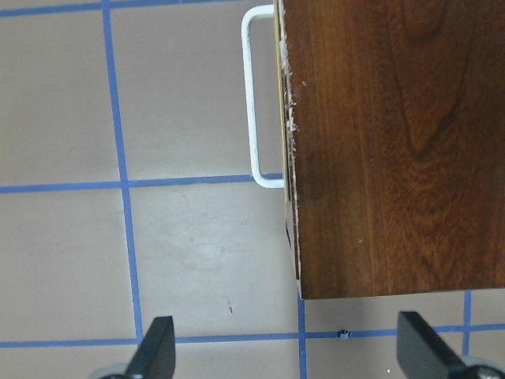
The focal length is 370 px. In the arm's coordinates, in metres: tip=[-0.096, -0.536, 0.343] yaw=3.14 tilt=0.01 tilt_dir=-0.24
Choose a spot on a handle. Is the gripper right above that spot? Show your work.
Handle: at (260, 12)
Where the gripper would land: (267, 203)
Offset right in the picture ~ -0.004 m
Offset up in the picture ~ 0.199 m
Picture right, in the arm's axes = (cos(yaw), sin(yaw)) = (cos(3.14), sin(3.14)) = (-1.000, 0.002)
Picture up, in the arm's axes = (-sin(yaw), cos(yaw)) = (-0.002, -1.000)
Move = offset right * picture right + offset up * picture up = -0.004 * (-1.000, 0.002) + 0.199 * (-0.002, -1.000) = (0.004, -0.199) m
New position = tip + move = (-0.096, -0.536) + (0.004, -0.199) = (-0.092, -0.735) m
Length of the move = sqrt(0.004**2 + (-0.199)**2) = 0.199 m
Lined up (within 0.02 m)? 0.199 >= 0.02, so no
